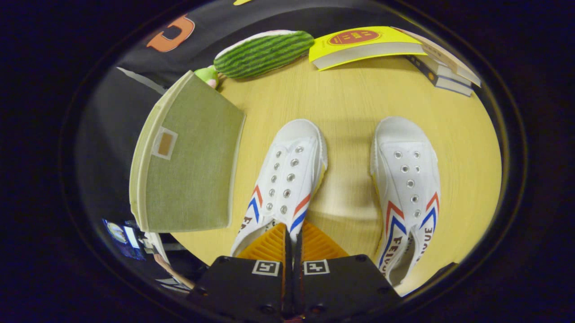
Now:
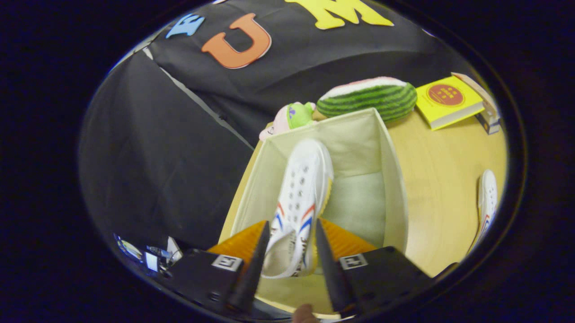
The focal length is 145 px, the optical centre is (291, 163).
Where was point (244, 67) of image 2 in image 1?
[174, 48]
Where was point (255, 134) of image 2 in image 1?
hidden
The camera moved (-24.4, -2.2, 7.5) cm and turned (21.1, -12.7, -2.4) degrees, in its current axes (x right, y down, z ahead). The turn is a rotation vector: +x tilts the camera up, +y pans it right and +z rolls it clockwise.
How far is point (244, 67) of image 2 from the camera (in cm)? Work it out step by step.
In image 1: (174, 48)
Lens distortion: too large to triangulate
Depth by eye ≈ 49.0 cm
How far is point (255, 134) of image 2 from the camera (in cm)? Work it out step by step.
In image 1: hidden, so can't triangulate
Depth by eye ≈ 90.5 cm
